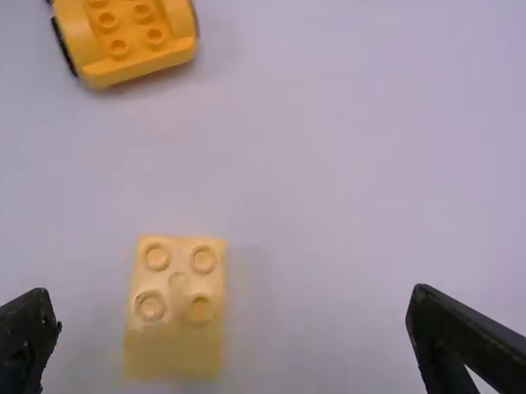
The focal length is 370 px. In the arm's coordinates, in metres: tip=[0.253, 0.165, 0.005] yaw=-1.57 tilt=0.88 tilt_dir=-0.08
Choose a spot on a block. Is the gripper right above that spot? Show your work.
Block: at (175, 305)
Going straight down, the gripper lands at: (224, 315)
Error right in the image ≈ -0.015 m
Error up in the image ≈ 0.002 m
Image right, in the arm's axes = (cos(yaw), sin(yaw)) = (cos(-1.57), sin(-1.57)) = (0.001, -1.000)
Image up, in the arm's axes = (-sin(yaw), cos(yaw)) = (1.000, 0.001)
Move = error right * image right + error up * image up = -0.015 * (0.001, -1.000) + 0.002 * (1.000, 0.001) = (0.002, 0.015) m
Goal = tip + move = (0.253, 0.165) + (0.002, 0.015) = (0.255, 0.180) m
Length of the move = sqrt(0.002^2 + 0.015^2) = 0.015 m
Lined up (within 0.02 m)? 0.015 < 0.02, so yes
